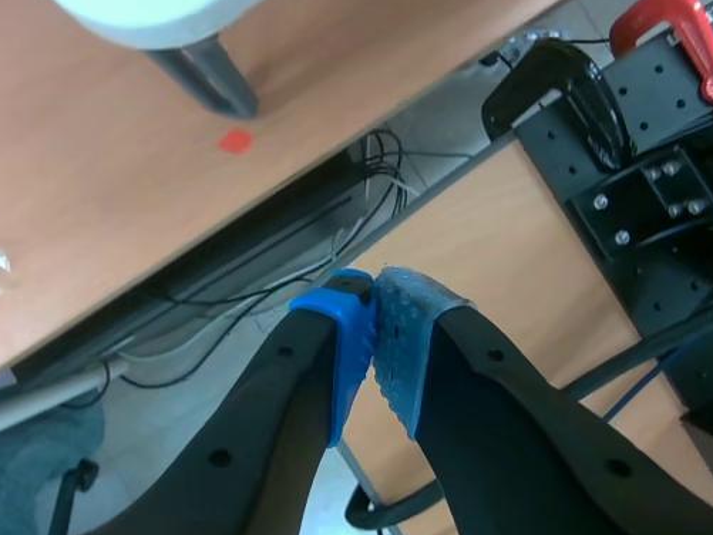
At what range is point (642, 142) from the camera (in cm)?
42.3

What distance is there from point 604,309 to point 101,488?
118.2 centimetres

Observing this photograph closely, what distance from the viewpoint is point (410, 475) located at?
1.448ft

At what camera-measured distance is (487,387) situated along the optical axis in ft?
0.289

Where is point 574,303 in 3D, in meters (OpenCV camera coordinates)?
(0.165, 0.028, 0.436)

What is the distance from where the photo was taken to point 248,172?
45.4 cm

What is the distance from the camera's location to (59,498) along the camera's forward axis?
1.099 m

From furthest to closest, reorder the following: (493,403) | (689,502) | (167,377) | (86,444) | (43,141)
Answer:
(167,377) → (86,444) → (43,141) → (493,403) → (689,502)

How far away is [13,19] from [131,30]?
1.035ft

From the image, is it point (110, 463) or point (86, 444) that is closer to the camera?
point (86, 444)

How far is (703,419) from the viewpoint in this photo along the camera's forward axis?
0.416 metres

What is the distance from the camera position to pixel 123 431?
3.957 ft

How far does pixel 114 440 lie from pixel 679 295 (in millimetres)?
1161

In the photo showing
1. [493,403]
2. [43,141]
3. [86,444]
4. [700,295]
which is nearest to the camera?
[493,403]

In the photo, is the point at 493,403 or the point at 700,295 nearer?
the point at 493,403

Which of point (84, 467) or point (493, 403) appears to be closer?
point (493, 403)

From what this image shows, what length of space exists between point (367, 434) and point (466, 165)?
0.733ft

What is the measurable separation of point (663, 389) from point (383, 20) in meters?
0.358

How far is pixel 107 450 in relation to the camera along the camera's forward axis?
1208mm

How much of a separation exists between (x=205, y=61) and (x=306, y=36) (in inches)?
6.51

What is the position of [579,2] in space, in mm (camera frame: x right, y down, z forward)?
(423, -505, 1089)

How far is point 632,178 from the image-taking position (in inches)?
16.10

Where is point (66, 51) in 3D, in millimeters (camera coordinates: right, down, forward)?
(-244, -182, 456)
